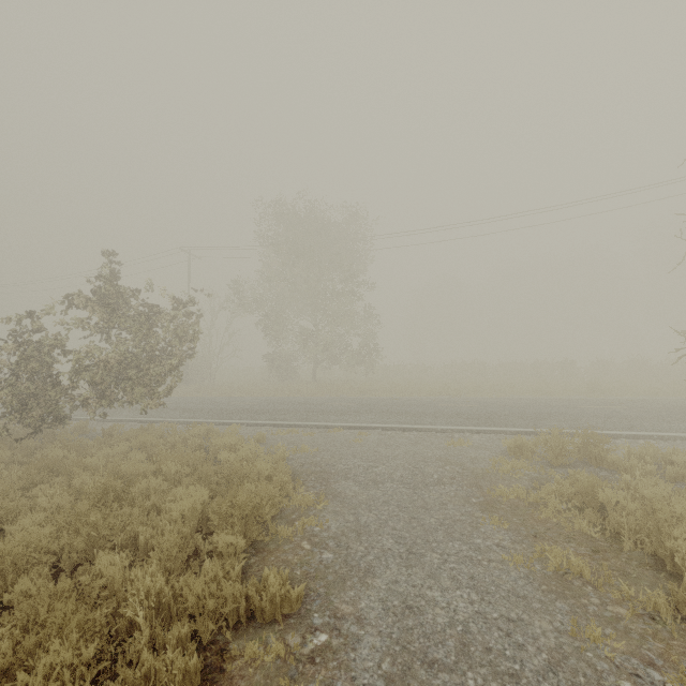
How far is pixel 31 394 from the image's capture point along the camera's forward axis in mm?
10344

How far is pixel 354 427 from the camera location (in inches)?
445

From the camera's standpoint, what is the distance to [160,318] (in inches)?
480

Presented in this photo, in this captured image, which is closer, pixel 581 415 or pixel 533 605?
pixel 533 605

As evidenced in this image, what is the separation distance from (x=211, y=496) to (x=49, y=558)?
2.44m

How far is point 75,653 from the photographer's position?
104 inches

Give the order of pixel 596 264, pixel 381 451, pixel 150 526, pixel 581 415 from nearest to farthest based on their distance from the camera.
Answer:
pixel 150 526 < pixel 381 451 < pixel 581 415 < pixel 596 264

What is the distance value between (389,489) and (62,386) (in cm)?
1013

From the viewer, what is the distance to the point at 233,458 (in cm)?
744

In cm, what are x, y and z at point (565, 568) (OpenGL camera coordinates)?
(267, -271, -412)

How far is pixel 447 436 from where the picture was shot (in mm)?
9945

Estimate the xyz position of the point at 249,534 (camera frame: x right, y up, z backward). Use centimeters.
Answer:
(-132, -270, -484)

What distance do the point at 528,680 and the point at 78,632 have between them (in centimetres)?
372

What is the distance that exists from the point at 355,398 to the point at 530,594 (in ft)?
46.3

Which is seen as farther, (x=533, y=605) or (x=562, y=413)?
(x=562, y=413)

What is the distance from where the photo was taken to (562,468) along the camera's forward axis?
7070mm

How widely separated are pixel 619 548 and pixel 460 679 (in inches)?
127

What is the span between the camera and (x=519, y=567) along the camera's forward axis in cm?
423

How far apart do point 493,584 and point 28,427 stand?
13.4 metres

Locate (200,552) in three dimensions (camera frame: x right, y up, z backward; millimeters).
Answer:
(-1905, -2811, -4602)

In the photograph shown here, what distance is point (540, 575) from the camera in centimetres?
407

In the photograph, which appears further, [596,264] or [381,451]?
[596,264]

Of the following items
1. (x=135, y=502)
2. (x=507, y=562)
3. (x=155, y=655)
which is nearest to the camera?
(x=155, y=655)
